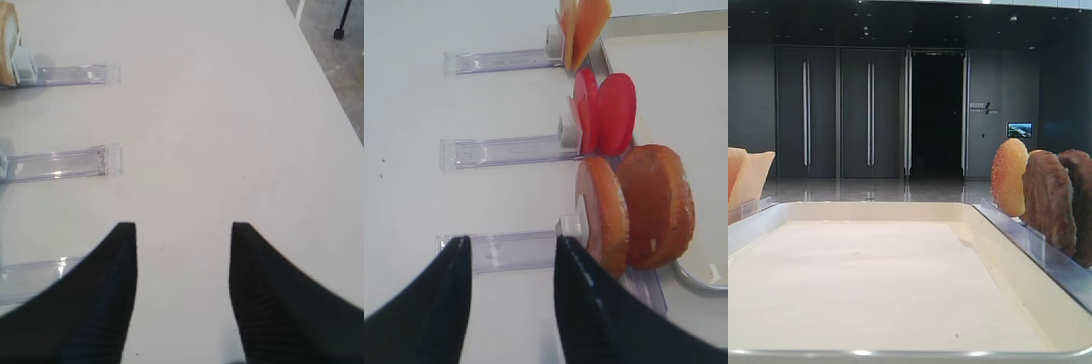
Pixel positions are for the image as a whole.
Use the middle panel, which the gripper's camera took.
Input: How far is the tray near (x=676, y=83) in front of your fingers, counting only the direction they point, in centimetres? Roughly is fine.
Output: 35 cm.
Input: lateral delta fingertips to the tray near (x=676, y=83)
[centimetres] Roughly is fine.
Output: Right: 20 cm.
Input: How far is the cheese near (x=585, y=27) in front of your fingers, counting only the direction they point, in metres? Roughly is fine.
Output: 0.35 m.
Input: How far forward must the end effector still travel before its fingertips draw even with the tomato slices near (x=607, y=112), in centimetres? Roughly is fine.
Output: 24 cm.
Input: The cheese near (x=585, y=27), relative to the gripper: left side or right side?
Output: Right.
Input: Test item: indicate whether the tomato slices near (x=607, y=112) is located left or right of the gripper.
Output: Right.
